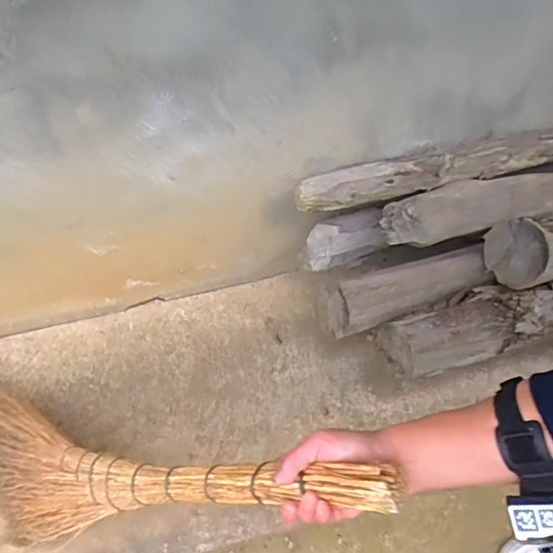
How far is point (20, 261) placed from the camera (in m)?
0.826

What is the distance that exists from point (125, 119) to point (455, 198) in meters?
0.541

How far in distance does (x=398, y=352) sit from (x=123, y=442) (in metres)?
0.559

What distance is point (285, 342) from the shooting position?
993mm

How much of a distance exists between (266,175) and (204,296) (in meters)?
0.370

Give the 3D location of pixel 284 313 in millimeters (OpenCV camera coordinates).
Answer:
(18, 84, 1041)

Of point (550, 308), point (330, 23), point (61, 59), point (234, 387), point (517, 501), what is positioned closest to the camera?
point (517, 501)

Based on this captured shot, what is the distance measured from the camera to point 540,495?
1.134 feet

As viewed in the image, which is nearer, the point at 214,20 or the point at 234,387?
the point at 214,20

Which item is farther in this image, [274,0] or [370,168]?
[370,168]

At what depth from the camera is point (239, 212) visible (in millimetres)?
844

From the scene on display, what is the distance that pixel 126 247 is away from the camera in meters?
0.859

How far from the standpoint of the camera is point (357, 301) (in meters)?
0.785

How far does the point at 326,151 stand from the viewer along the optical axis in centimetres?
77.5

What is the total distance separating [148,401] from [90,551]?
0.892 ft

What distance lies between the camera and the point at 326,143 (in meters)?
0.760

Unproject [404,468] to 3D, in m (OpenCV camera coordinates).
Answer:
(0.112, 0.169, 0.401)

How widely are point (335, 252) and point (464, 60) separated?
1.273ft

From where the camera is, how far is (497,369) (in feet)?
3.156

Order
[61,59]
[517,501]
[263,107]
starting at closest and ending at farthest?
1. [517,501]
2. [61,59]
3. [263,107]

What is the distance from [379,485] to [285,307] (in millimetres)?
686

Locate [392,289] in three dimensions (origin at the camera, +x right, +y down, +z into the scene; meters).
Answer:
(0.204, 0.023, 0.800)

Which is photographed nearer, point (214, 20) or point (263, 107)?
point (214, 20)
